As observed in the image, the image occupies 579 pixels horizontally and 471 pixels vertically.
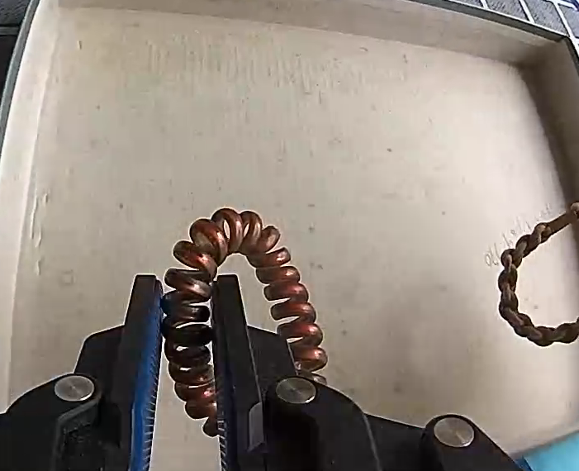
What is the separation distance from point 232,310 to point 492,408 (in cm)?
15.6

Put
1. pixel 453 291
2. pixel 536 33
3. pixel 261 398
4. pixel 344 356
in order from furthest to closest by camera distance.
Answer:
pixel 536 33 → pixel 453 291 → pixel 344 356 → pixel 261 398

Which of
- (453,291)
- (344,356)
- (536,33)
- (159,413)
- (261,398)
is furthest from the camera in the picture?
(536,33)

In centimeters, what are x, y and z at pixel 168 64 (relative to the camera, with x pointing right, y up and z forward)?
(-5.2, 7.5, 21.0)

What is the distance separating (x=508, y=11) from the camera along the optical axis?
305 mm

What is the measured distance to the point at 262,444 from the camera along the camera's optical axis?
3.07 inches

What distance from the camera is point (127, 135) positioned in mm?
195

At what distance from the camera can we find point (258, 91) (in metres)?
0.22

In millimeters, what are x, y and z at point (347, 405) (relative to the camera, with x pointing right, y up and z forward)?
(10, -28, 82)

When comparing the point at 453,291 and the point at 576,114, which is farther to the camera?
the point at 576,114

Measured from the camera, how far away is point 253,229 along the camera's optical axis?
13.2cm

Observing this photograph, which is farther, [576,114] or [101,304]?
[576,114]

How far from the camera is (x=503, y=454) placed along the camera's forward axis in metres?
0.07

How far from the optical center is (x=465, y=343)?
21.0 cm

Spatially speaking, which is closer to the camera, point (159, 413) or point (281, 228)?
point (159, 413)

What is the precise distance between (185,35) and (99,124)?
0.201ft

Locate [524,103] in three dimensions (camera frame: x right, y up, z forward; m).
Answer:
(0.142, 0.071, 0.271)

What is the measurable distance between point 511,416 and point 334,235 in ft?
0.39

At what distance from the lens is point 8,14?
0.20 metres

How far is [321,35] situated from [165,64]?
3.22 inches

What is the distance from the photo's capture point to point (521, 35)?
0.26 m

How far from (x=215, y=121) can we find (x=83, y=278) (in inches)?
3.33

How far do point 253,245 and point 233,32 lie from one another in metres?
0.14
